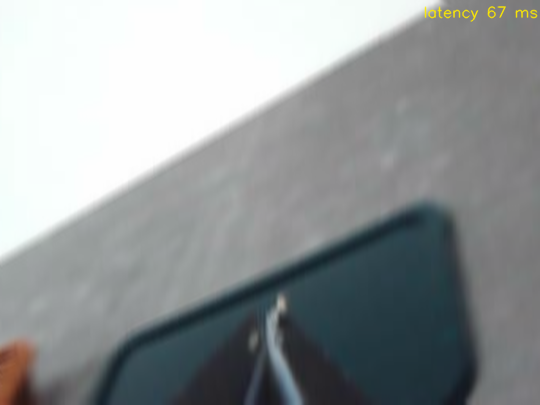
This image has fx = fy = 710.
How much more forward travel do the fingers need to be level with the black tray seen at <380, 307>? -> 9.0 in.
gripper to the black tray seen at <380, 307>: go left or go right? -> Right.
